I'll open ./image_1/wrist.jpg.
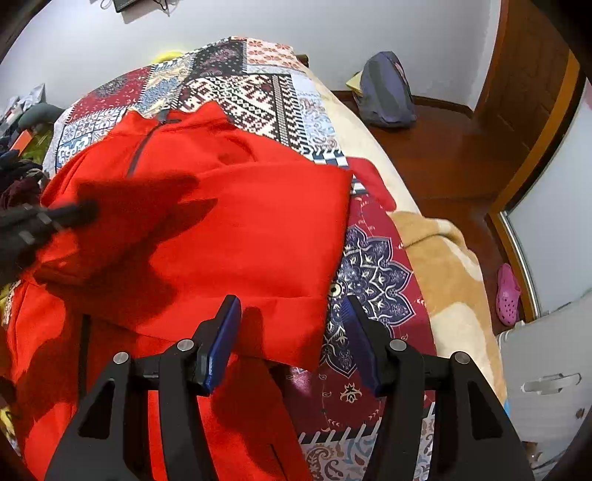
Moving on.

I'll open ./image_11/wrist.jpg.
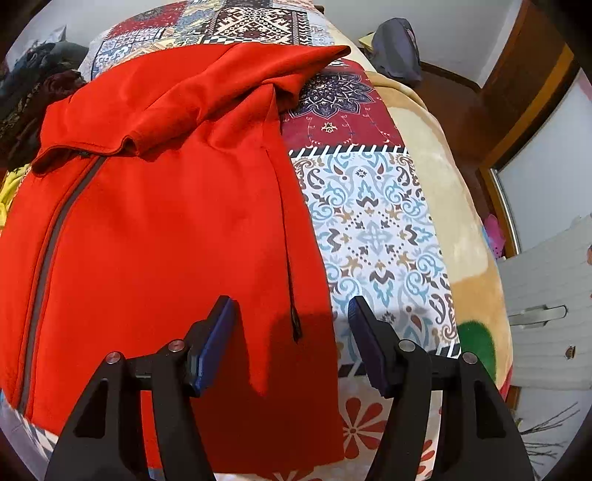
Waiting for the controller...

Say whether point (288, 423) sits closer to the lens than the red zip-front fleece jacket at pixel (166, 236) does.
Yes
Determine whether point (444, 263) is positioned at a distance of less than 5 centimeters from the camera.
No
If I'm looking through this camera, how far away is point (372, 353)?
Roughly 7.9 centimeters
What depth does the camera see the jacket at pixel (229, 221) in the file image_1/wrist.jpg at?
Roughly 17.3 centimeters
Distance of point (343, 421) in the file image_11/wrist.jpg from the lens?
Roughly 9.2 centimeters
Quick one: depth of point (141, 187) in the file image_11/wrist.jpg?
Roughly 14.0 centimeters
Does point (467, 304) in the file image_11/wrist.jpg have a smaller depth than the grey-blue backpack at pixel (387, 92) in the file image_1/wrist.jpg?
Yes
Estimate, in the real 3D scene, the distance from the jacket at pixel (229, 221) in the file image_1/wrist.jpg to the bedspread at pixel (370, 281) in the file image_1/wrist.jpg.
Roughly 11.6 centimeters
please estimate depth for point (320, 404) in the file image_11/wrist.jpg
Roughly 9.4 centimeters
